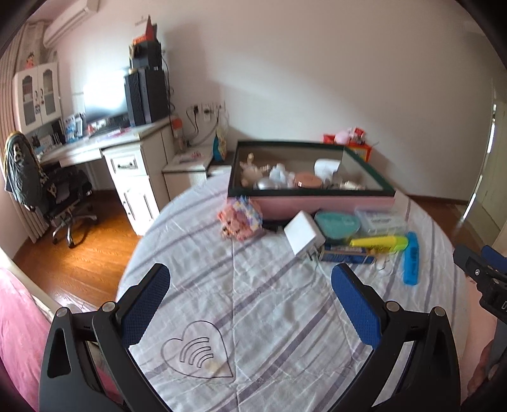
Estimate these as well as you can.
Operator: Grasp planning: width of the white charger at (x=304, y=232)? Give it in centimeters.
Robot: 4.3cm.
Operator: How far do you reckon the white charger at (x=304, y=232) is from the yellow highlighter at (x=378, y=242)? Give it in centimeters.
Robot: 11.3cm.
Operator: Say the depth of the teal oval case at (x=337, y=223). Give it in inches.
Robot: 9.7in.
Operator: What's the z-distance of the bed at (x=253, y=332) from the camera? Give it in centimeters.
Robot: 15.8cm.
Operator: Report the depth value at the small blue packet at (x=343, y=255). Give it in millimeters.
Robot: 220mm.
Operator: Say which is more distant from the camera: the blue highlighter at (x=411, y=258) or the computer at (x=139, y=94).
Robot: The computer.
